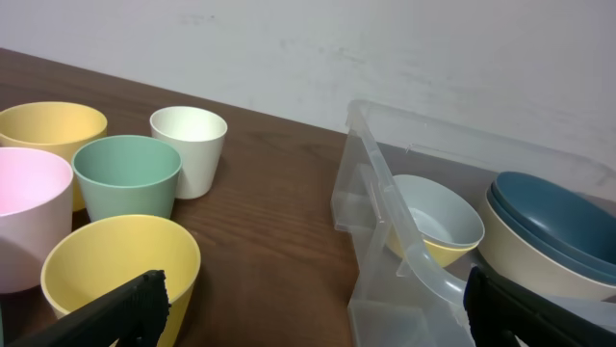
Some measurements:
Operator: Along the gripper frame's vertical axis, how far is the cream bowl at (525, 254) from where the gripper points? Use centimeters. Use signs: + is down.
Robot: 14.0
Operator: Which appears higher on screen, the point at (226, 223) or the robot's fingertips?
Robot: the point at (226, 223)
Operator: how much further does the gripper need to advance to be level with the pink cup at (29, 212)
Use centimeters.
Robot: 8.5
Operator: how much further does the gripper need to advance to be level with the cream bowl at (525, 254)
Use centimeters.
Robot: 17.7
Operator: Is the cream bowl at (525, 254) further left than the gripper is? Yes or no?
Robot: no
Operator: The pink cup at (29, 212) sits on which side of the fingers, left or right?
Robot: left
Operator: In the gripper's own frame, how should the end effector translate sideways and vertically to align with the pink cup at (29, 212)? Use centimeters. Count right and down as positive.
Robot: -16.8, 3.0
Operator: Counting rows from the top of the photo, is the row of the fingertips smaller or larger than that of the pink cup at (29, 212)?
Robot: larger
